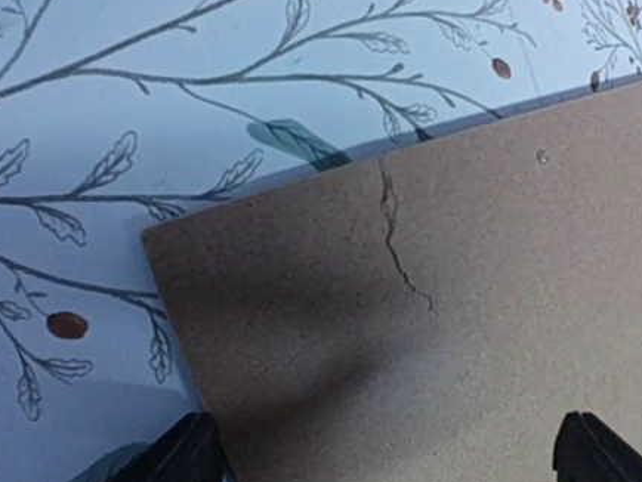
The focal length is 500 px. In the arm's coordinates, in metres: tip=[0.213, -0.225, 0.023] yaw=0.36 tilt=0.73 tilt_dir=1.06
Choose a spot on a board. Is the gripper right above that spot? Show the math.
Board: pixel (540, 284)
Where the gripper would land: (341, 409)
Error right in the picture ~ 0.067 m
Error up in the picture ~ 0.023 m
Picture right, in the arm's axes = (cos(yaw), sin(yaw)) = (cos(0.36), sin(0.36)) = (0.936, 0.352)
Picture up, in the arm's axes = (-sin(yaw), cos(yaw)) = (-0.352, 0.936)
Move = error right * picture right + error up * picture up = 0.067 * (0.936, 0.352) + 0.023 * (-0.352, 0.936) = (0.055, 0.045) m
Goal = tip + move = (0.213, -0.225) + (0.055, 0.045) = (0.268, -0.180) m
Distance to move = sqrt(0.055**2 + 0.045**2) = 0.071 m
Lined up (within 0.02 m)? 0.071 >= 0.02, so no
